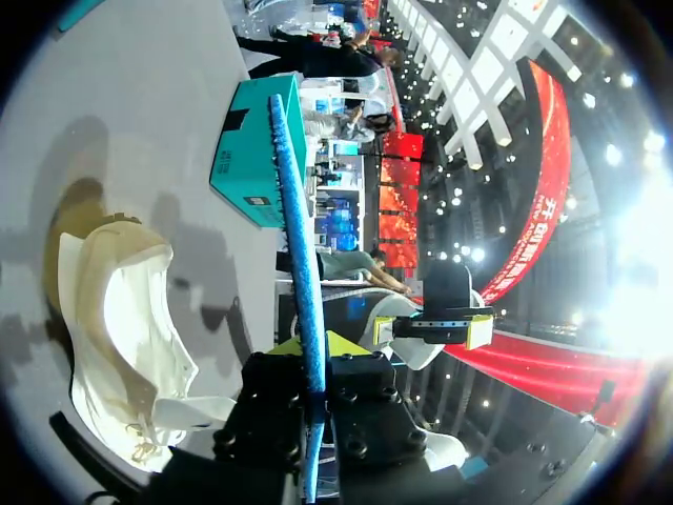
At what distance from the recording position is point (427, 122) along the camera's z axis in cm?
677.2

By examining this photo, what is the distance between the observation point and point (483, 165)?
14.813 feet

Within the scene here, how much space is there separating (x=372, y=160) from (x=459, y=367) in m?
7.380

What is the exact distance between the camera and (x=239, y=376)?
0.498 m

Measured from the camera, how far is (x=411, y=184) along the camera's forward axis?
7.274 metres

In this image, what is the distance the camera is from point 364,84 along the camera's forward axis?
5.239m

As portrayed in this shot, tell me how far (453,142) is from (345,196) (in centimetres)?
400.4

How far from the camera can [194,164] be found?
31.1 cm

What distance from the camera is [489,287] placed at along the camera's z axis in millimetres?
3926

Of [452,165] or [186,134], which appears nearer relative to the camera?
[186,134]

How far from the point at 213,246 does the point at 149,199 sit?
0.206 m

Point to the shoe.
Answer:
(117, 337)

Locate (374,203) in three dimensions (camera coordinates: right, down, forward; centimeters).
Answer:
(158.9, -160.3, 735.3)

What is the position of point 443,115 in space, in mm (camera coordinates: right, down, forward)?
(3689, -4344, 5457)

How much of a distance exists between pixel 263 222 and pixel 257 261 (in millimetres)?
134

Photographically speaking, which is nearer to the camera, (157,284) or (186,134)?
(157,284)

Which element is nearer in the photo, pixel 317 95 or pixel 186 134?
pixel 186 134

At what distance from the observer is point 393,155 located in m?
7.268

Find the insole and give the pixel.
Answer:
(297, 242)
